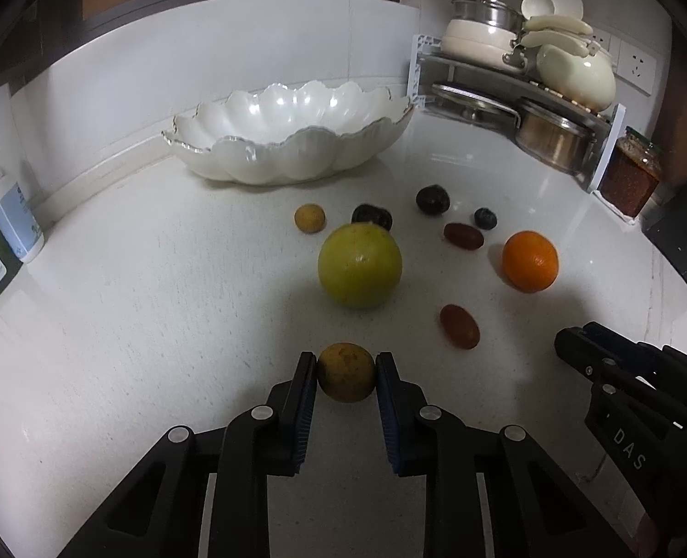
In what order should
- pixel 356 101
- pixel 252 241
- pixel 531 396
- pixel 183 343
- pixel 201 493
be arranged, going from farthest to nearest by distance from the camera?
1. pixel 356 101
2. pixel 252 241
3. pixel 183 343
4. pixel 531 396
5. pixel 201 493

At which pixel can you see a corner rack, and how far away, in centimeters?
(523,91), 43.8 centimeters

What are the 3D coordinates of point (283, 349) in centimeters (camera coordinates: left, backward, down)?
(3.3, -14.8, 3.8)

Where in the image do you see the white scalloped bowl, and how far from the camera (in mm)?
[294,165], 214 mm

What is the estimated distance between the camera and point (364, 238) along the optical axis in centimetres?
14.6

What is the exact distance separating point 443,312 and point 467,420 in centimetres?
6.3

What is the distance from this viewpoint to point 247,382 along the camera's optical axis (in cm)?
13.4

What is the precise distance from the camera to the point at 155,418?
11.5 cm

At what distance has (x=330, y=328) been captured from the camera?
15.8 centimetres

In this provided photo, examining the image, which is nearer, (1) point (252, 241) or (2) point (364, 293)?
(2) point (364, 293)

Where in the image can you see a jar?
(631, 174)

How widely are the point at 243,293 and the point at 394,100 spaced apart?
0.296m

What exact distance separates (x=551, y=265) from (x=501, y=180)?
0.610 ft

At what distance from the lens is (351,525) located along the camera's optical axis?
0.088 meters

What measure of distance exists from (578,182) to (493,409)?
1.504ft

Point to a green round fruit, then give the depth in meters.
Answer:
(359, 265), 0.143 meters

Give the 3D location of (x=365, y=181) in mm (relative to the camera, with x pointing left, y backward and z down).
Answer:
(-22, -269, -98)

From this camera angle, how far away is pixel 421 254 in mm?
198

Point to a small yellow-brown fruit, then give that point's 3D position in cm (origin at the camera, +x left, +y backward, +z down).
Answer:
[347, 379], at (-0.1, -10.5, 3.9)

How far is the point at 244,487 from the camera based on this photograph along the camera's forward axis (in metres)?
0.045

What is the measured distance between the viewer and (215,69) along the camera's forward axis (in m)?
0.313

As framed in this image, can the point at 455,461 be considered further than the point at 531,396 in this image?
No
